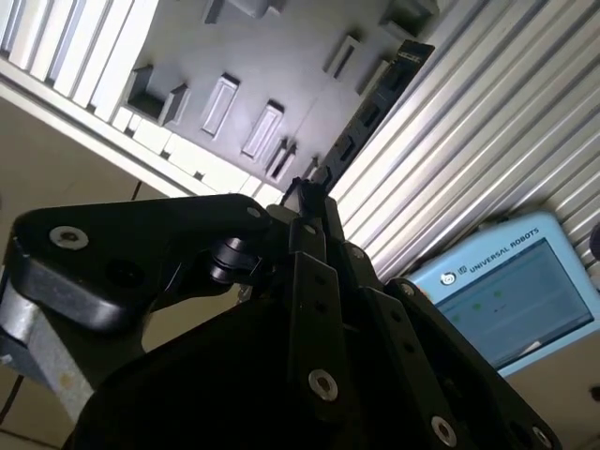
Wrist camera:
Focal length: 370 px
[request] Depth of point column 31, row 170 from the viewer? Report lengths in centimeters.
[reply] 38.8 centimeters
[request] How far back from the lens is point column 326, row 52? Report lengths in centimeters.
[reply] 32.5 centimeters
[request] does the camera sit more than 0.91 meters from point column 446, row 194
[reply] No
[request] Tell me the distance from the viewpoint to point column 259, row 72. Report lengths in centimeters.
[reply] 33.3 centimeters
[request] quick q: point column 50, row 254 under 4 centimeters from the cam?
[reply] No
